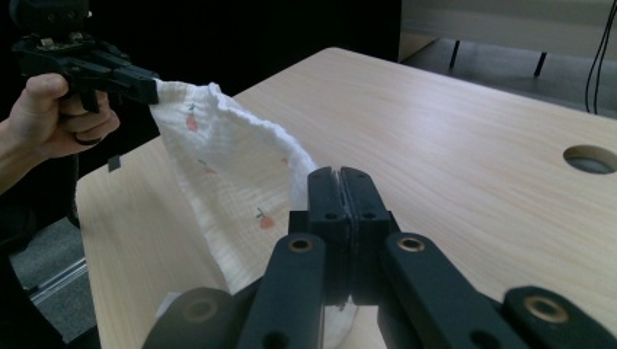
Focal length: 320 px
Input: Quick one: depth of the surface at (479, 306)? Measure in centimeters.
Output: 5.1cm
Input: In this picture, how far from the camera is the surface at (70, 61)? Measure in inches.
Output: 11.0in
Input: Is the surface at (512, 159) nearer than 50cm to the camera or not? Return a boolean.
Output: true
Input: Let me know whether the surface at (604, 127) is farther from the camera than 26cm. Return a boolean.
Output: true
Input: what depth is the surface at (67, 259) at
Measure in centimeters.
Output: 135.7cm
